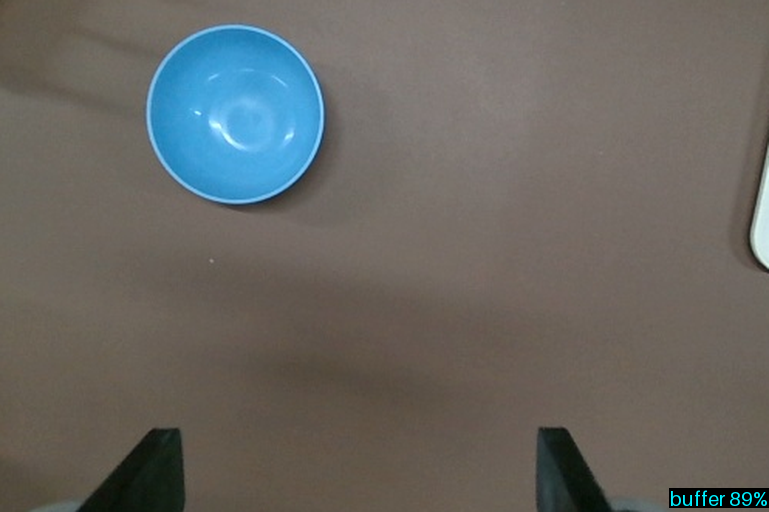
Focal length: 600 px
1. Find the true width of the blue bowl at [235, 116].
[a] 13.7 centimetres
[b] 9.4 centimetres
a
